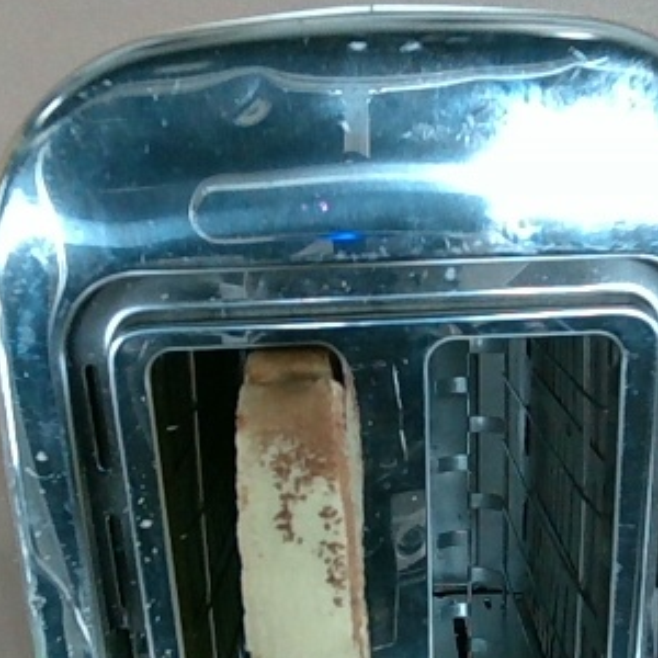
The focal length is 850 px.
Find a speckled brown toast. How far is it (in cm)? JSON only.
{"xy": [303, 604], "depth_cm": 13.8}
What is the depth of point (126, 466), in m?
0.163
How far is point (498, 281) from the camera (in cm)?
15.0
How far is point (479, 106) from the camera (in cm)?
14.4
